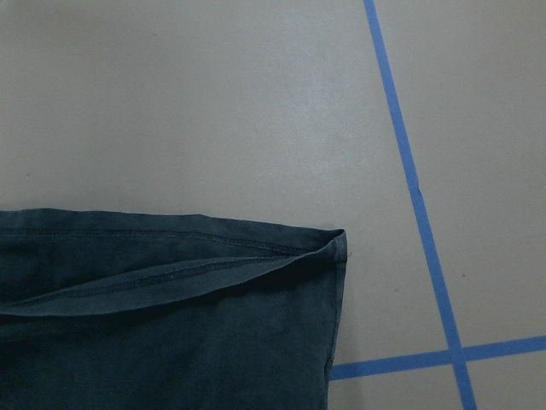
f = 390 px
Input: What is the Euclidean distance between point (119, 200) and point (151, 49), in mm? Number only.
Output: 153
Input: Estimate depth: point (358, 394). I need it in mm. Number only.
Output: 280
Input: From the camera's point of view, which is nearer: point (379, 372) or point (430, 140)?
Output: point (379, 372)
